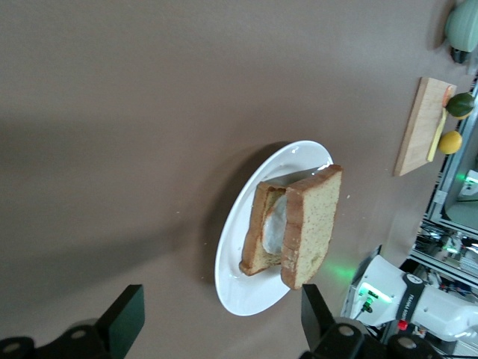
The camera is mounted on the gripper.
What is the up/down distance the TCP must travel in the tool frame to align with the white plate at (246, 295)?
down: 88 millimeters

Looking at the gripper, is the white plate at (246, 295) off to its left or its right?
right

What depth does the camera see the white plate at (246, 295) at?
345 millimeters

